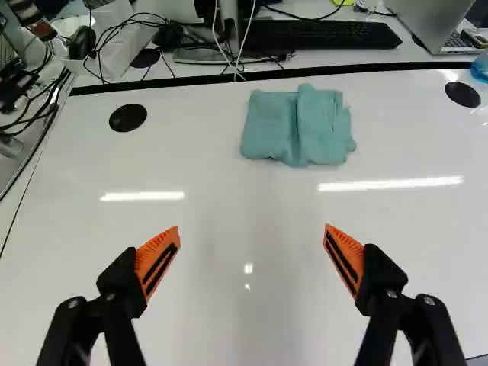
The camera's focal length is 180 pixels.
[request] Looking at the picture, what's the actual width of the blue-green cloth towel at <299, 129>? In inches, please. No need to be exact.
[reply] 9 in
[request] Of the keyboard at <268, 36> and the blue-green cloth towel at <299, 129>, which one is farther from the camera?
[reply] the keyboard
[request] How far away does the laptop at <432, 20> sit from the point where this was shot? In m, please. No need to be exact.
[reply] 0.46 m
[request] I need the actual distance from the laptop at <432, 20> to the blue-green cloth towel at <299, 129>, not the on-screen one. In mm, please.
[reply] 518 mm
